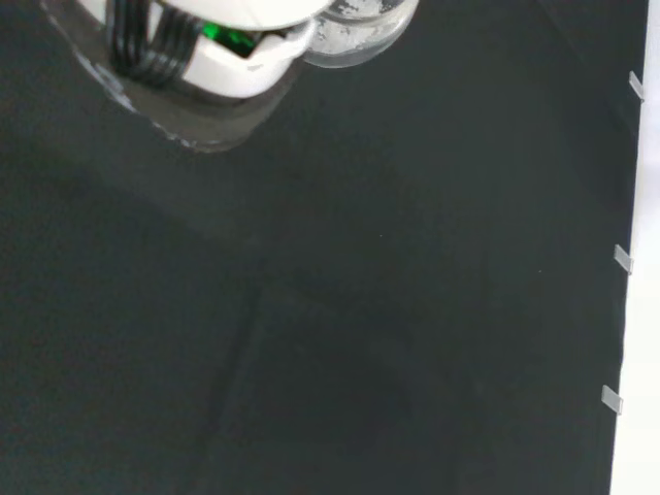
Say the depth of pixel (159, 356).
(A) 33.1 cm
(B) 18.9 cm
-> A
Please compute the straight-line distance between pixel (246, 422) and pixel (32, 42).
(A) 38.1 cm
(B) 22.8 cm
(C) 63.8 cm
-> B
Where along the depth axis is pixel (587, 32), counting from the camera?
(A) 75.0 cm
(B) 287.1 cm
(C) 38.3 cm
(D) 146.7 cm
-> A
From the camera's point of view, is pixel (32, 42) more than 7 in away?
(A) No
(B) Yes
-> B
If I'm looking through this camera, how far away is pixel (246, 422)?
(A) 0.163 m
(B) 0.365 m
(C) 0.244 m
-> B
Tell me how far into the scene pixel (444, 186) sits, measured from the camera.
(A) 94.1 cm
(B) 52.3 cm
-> B
